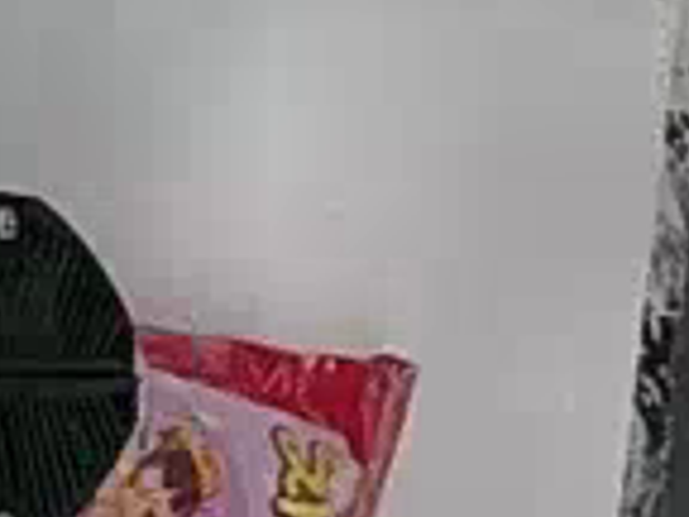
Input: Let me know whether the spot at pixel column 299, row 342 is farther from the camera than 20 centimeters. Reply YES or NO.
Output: YES
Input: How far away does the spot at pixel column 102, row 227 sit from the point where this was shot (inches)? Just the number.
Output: 12.5
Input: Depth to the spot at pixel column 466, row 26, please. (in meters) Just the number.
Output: 0.464
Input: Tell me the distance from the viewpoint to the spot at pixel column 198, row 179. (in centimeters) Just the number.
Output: 34.6
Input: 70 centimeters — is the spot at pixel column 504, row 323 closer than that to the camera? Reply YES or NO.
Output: YES
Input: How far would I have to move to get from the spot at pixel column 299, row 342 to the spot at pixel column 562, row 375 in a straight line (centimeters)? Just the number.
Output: 16.6
